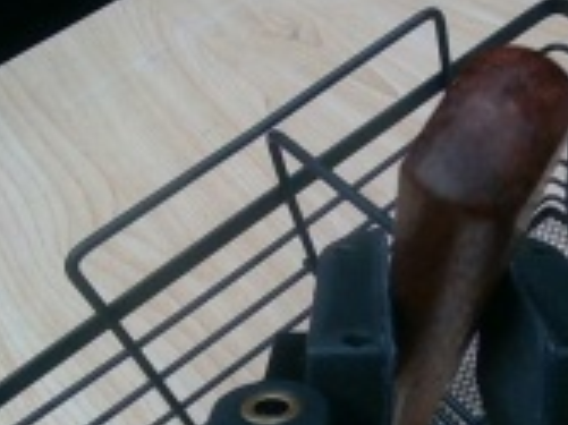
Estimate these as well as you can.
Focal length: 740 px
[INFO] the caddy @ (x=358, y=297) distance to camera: 8.4 cm.
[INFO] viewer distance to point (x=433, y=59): 41.3 cm.
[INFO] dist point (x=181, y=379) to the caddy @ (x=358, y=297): 24.9 cm.
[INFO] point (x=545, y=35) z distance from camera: 40.6 cm.
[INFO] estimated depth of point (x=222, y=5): 50.7 cm.
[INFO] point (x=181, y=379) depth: 31.9 cm.
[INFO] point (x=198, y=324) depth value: 33.5 cm.
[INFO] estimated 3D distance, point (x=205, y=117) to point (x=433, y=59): 13.3 cm.
